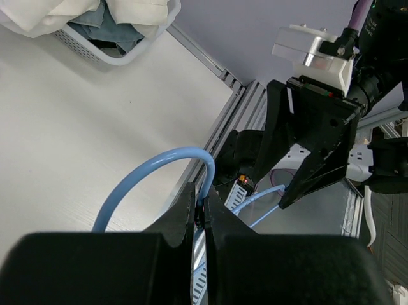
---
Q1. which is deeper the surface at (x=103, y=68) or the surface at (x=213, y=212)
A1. surface at (x=103, y=68)

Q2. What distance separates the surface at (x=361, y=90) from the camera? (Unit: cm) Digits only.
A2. 25.1

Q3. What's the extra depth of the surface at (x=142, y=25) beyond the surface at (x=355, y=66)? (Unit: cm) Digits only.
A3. 17.3

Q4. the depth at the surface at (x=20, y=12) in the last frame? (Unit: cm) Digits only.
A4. 33.9

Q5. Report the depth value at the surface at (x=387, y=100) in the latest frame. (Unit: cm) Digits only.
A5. 63.1

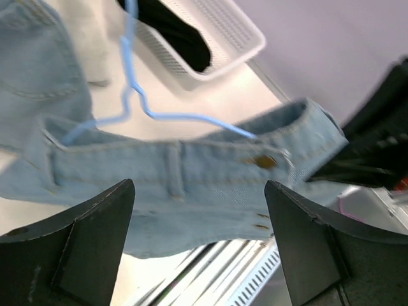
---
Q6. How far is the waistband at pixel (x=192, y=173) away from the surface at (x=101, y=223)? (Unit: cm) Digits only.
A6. 12.5

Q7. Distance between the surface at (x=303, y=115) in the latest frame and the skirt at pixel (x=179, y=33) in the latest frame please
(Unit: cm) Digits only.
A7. 44.7

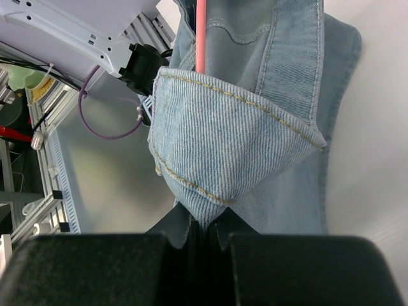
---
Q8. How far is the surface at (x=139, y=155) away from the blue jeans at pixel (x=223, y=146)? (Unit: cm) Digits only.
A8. 54.4

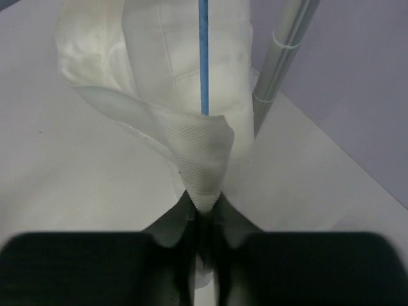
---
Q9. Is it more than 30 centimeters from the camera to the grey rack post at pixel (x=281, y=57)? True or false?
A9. false

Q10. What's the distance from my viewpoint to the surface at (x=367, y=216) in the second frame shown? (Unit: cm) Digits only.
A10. 66.7

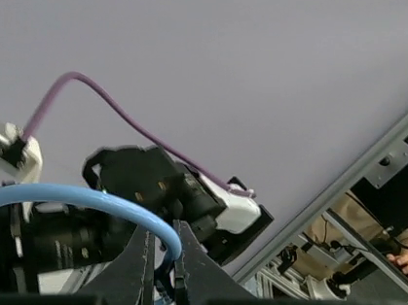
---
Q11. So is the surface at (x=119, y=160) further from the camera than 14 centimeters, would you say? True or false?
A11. true

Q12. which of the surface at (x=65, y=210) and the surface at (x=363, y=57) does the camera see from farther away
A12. surface at (x=363, y=57)

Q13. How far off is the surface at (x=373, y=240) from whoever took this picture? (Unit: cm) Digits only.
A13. 106.8

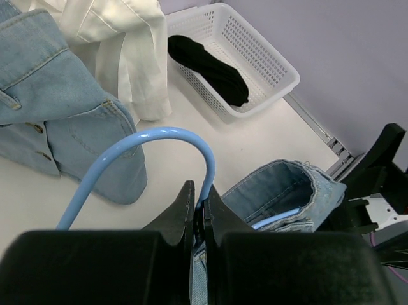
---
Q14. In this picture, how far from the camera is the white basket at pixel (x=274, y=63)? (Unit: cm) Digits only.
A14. 71.7

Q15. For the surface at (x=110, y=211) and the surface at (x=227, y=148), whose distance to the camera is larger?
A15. surface at (x=227, y=148)

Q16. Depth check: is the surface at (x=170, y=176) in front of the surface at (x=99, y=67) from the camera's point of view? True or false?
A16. false

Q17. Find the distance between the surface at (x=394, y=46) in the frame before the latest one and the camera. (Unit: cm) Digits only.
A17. 72.7

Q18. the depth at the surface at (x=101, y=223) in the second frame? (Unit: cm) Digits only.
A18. 10.1

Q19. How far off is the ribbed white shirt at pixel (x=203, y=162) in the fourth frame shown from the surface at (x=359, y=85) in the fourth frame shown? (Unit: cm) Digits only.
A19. 37.0

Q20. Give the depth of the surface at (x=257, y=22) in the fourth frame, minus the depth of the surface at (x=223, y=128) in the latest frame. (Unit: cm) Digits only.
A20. -22.7

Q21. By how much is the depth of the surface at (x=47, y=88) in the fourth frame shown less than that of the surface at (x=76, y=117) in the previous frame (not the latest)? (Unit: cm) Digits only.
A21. 28.7

